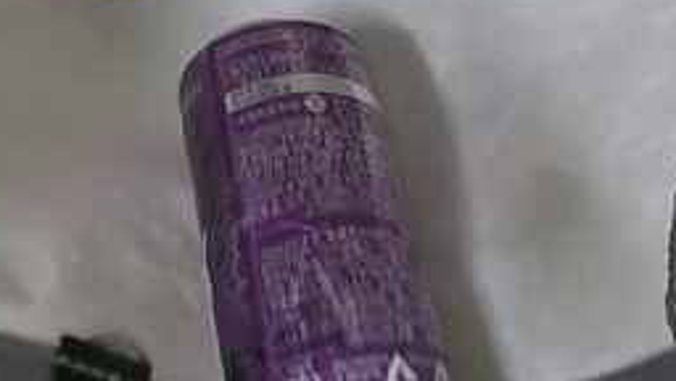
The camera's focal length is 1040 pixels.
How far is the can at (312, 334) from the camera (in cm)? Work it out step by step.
True size ≈ 5.2 cm
Edges: (219, 349), (433, 315)
Apparent size = sqrt((433 - 219)^2 + (349 - 315)^2) = 217 px
Distance from the camera = focal length * true size / apparent size = 1040 * 5.2 / 217 = 24.9 cm
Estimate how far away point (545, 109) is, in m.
0.305
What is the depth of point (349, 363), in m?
0.234
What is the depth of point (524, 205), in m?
0.291
